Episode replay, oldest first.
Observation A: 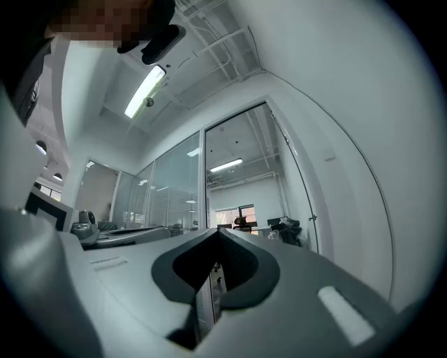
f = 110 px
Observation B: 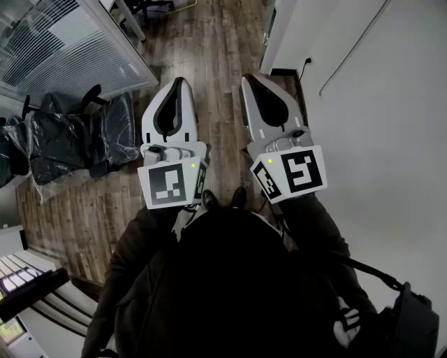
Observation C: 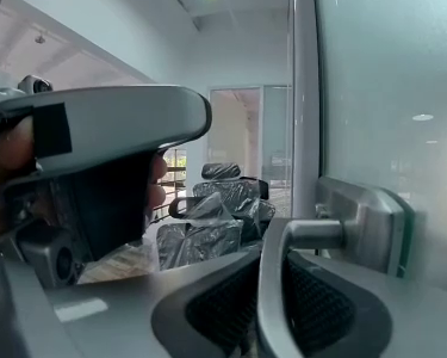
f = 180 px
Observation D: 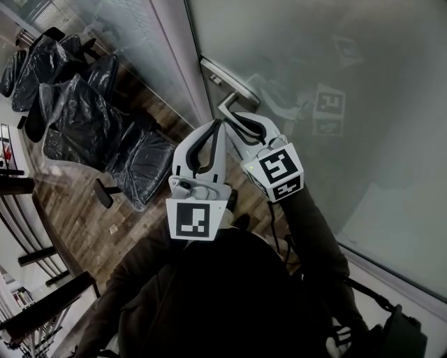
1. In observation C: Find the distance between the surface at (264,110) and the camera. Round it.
about 10 feet
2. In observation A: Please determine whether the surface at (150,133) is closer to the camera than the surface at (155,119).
no
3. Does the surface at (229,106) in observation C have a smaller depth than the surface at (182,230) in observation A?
no
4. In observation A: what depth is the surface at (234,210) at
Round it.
about 17 feet
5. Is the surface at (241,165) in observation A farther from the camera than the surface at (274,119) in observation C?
yes
